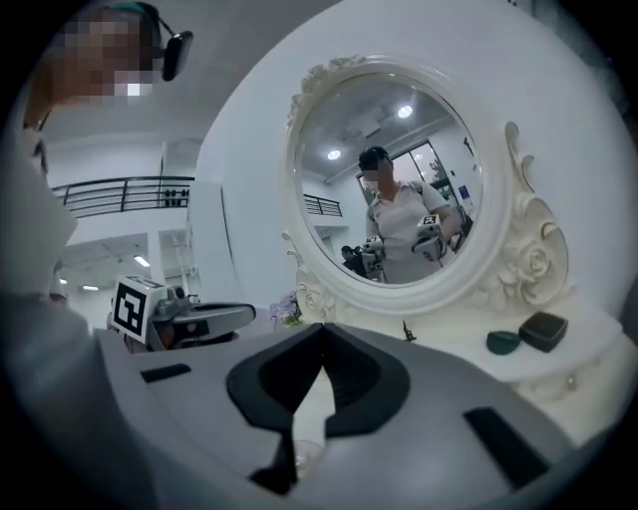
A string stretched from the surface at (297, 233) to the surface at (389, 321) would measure 12.8 in.
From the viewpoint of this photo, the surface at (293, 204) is 17.3 in away.
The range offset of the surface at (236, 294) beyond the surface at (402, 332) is 27.3 in.
